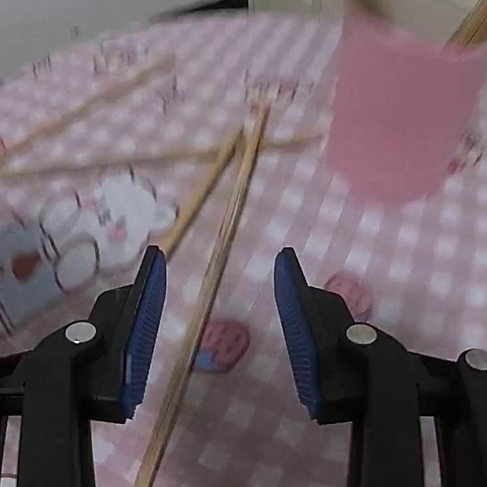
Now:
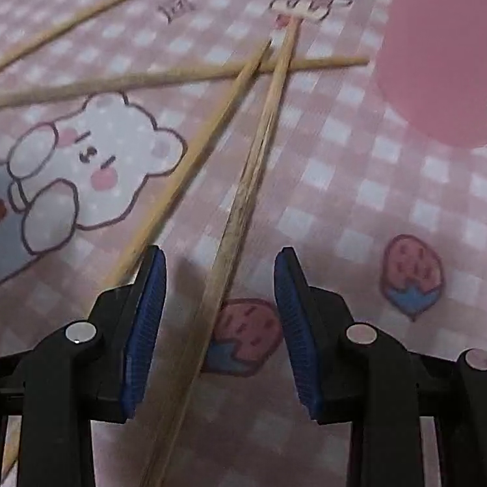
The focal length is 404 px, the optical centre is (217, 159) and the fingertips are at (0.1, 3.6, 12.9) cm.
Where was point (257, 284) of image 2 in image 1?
[231, 310]
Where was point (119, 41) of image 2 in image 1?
[124, 125]
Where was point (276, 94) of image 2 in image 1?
[247, 169]
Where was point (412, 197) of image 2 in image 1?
[348, 246]
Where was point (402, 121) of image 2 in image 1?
[346, 186]
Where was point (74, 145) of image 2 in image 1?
[93, 209]
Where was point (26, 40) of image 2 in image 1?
[47, 119]
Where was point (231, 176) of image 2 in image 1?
[211, 235]
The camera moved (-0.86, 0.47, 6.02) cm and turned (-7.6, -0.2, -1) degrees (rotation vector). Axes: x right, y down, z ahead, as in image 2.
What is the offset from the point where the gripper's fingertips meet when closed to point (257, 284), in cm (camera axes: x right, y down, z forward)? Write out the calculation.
In image 1: (231, 310)
Lens distortion: too large to triangulate
Estimated depth ≈ 13.8 cm
Right of the camera = (x − centre x) × depth / focal length = (257 − 217) × 13.8 / 404 = 1.4 cm
Down from the camera = (y − centre y) × depth / focal length = (284 − 159) × 13.8 / 404 = 4.3 cm
Offset = (right, down, depth) − fingertips = (1.4, 4.3, 13.8) − (0.1, 3.6, 12.9) = (1.3, 0.7, 0.9) cm
Between the fingers? maybe
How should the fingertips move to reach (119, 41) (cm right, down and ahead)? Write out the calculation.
In image 1: (124, 125)
Lens distortion: too large to triangulate
Estimated depth ≈ 22.6 cm
Right of the camera ≈ -5.8 cm
Down from the camera ≈ -6.9 cm
Offset = (right, down, depth) − fingertips = (-5.8, -6.9, 22.6) − (0.1, 3.6, 12.9) = (-5.9, -10.5, 9.7) cm
Between the fingers? no
